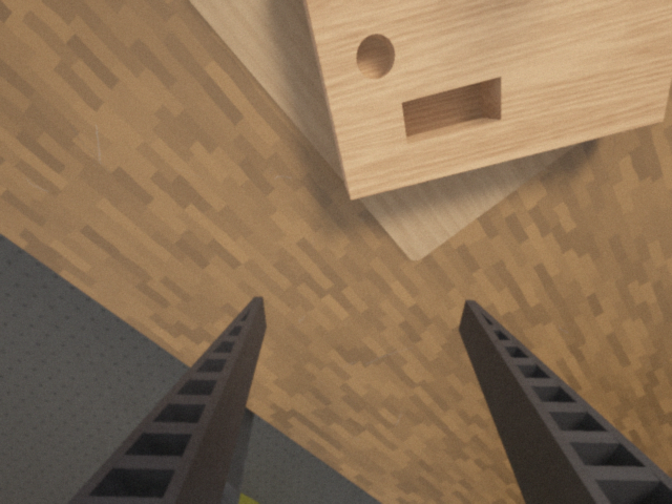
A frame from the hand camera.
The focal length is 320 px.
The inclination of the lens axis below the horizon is 64°.
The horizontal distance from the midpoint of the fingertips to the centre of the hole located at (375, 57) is 10.9 centimetres.
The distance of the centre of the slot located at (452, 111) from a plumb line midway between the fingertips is 10.3 centimetres.
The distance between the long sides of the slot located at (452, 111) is 2.4 centimetres.
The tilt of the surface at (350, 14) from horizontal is 0°.
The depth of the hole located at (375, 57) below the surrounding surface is 1.3 centimetres.
